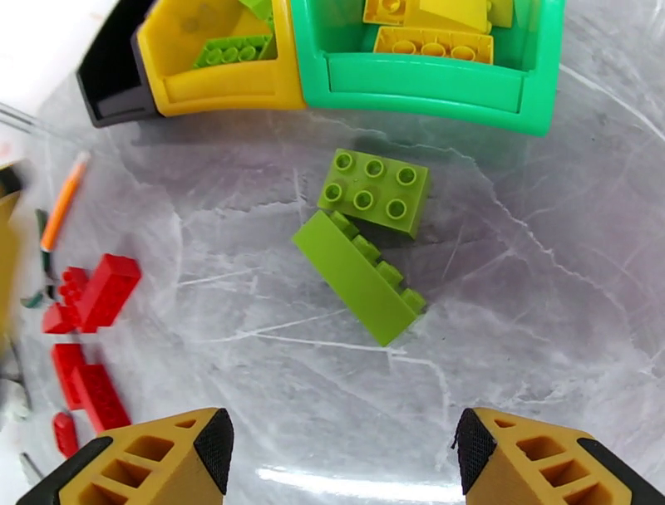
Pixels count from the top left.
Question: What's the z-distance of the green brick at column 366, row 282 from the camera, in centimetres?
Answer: About 14.6 centimetres.

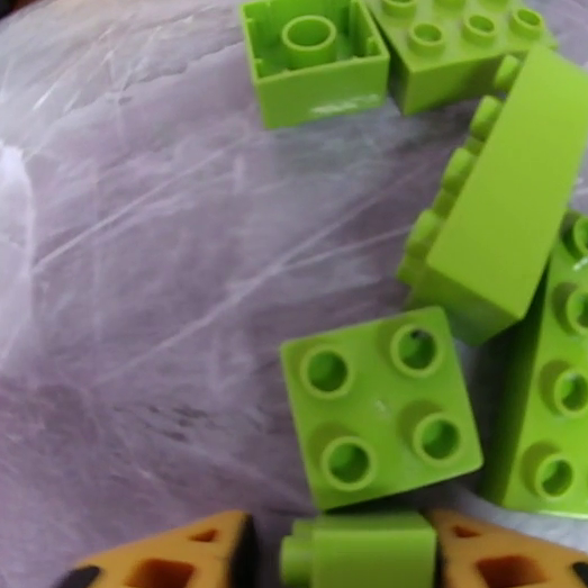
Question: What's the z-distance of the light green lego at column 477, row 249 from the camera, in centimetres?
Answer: About 7.7 centimetres.

